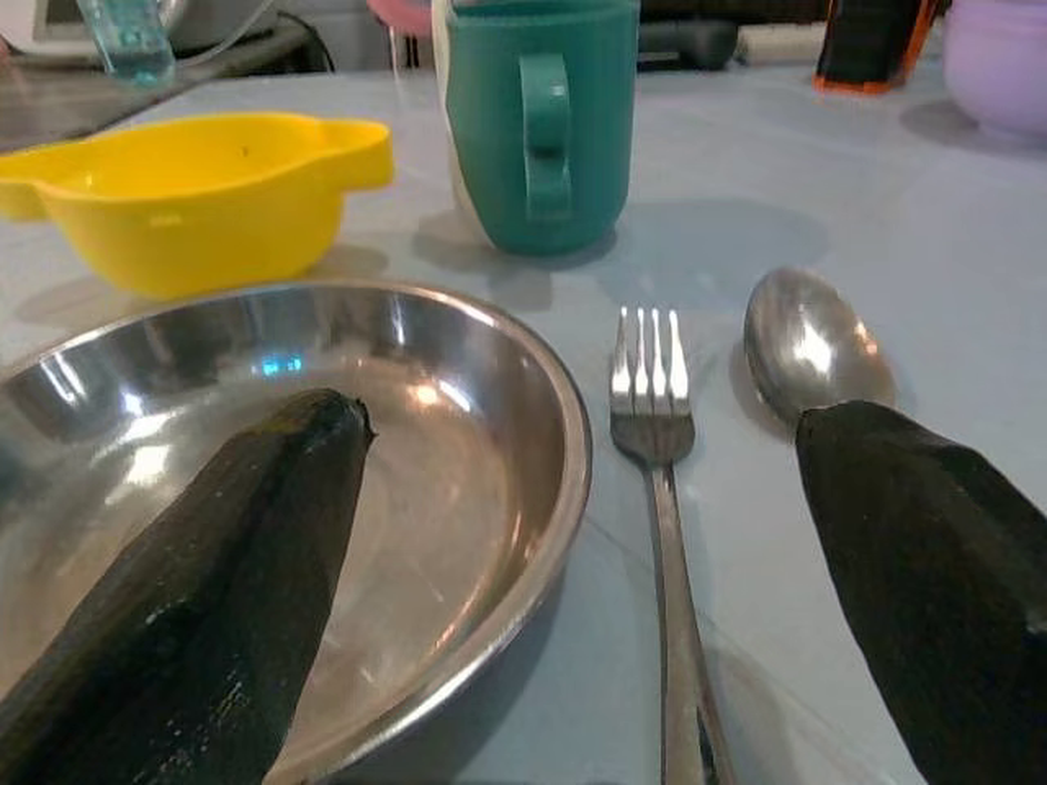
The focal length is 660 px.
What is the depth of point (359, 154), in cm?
22.5
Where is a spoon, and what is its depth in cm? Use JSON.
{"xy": [800, 349], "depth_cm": 19.3}
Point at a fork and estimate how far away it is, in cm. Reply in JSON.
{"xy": [656, 429], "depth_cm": 18.0}
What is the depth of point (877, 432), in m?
0.081
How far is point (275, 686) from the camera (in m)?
0.069
